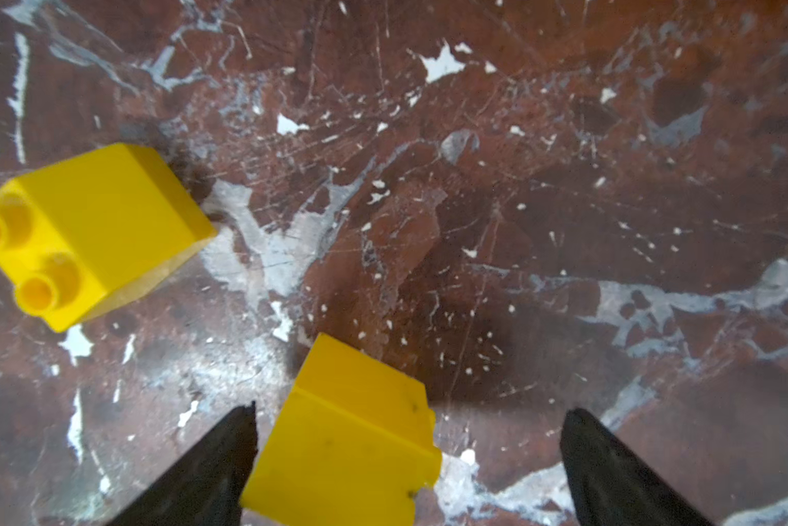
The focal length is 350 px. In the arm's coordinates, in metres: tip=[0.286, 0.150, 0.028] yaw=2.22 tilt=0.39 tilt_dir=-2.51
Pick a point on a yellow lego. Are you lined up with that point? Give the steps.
Yellow lego: pixel (92, 226)
Spot straight below the gripper: (406, 423)
Gap right in the image ≈ -0.077 m
Gap up in the image ≈ 0.049 m
Image right, in the arm's axes = (cos(yaw), sin(yaw)) = (cos(2.22), sin(2.22)) = (-0.605, 0.797)
Image up, in the arm's axes = (-sin(yaw), cos(yaw)) = (-0.797, -0.605)
Move = gap right × image right + gap up × image up = -0.077 × (-0.605, 0.797) + 0.049 × (-0.797, -0.605) = (0.008, -0.091) m
Target = tip + move = (0.286, 0.150) + (0.008, -0.091) = (0.294, 0.059) m
Length of the move = √(0.008² + (-0.091)²) = 0.091 m
Lined up (within 0.02 m)? 0.091 ≥ 0.02, so no
